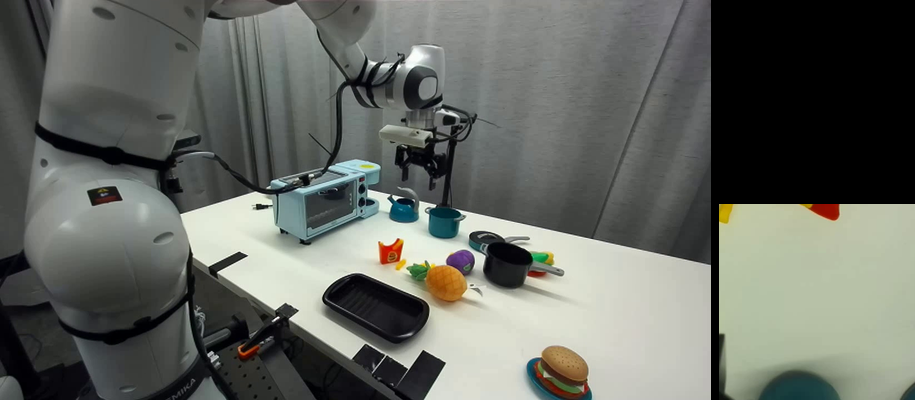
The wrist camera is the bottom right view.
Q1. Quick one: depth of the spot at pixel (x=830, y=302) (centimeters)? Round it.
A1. I'd say 45 centimeters.

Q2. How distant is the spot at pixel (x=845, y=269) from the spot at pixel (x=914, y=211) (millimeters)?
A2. Looks like 90 millimeters.

